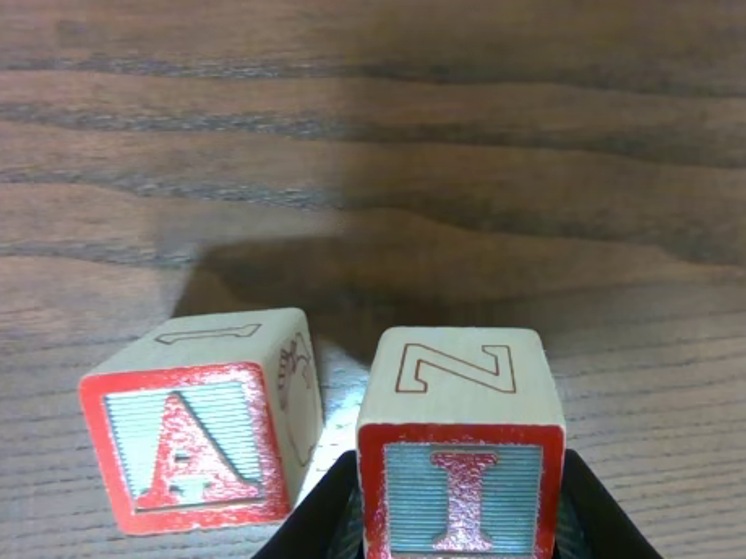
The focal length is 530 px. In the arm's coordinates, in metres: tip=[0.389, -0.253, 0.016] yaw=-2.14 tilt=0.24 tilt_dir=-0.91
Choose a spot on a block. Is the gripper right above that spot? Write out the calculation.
Block: pixel (201, 405)
Where the gripper would land: (448, 478)
Error right in the picture ≈ -0.040 m
Error up in the picture ≈ 0.017 m
Picture right, in the arm's axes = (cos(yaw), sin(yaw)) = (cos(-2.14), sin(-2.14)) = (-0.539, -0.842)
Picture up, in the arm's axes = (-sin(yaw), cos(yaw)) = (0.842, -0.539)
Move = error right × picture right + error up × picture up = -0.040 × (-0.539, -0.842) + 0.017 × (0.842, -0.539) = (0.036, 0.025) m
New position = tip + move = (0.389, -0.253) + (0.036, 0.025) = (0.425, -0.228) m
Distance to move = √(0.036² + 0.025²) = 0.044 m
Lined up (within 0.02 m)? 0.044 ≥ 0.02, so no
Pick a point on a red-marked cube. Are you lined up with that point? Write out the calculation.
Red-marked cube: pixel (461, 420)
Where the gripper would land: (448, 478)
Error right in the picture ≈ 0.001 m
Error up in the picture ≈ 0.019 m
Picture right, in the arm's axes = (cos(yaw), sin(yaw)) = (cos(-2.14), sin(-2.14)) = (-0.539, -0.842)
Picture up, in the arm's axes = (-sin(yaw), cos(yaw)) = (0.842, -0.539)
Move = error right × picture right + error up × picture up = 0.001 × (-0.539, -0.842) + 0.019 × (0.842, -0.539) = (0.015, -0.011) m
New position = tip + move = (0.389, -0.253) + (0.015, -0.011) = (0.404, -0.264) m
Distance to move = √(0.015² + (-0.011)²) = 0.019 m
Lined up (within 0.02 m)? 0.019 < 0.02, so yes
